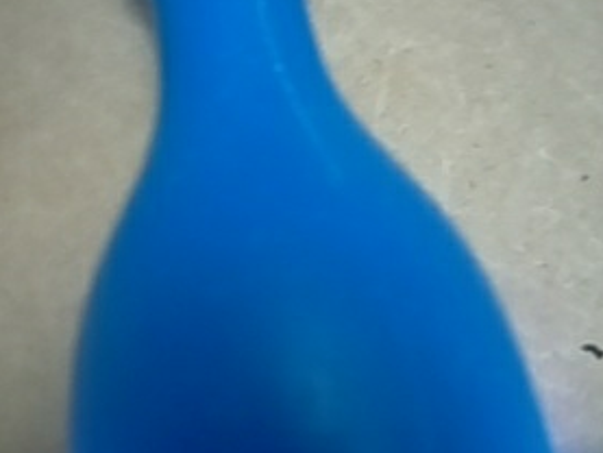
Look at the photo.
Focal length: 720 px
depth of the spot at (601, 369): 6.4 cm
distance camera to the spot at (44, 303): 6.7 cm
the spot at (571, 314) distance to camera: 6.5 cm
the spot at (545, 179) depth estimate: 6.8 cm
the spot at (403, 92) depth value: 7.0 cm
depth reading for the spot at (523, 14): 7.1 cm
